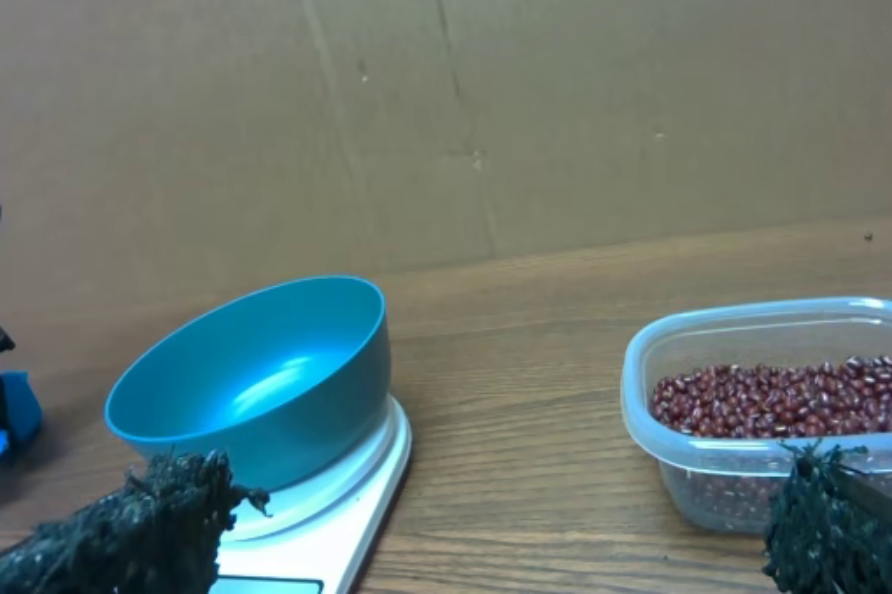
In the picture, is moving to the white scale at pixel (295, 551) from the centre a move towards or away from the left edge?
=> towards
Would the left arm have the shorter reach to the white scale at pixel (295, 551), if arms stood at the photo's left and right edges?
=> yes
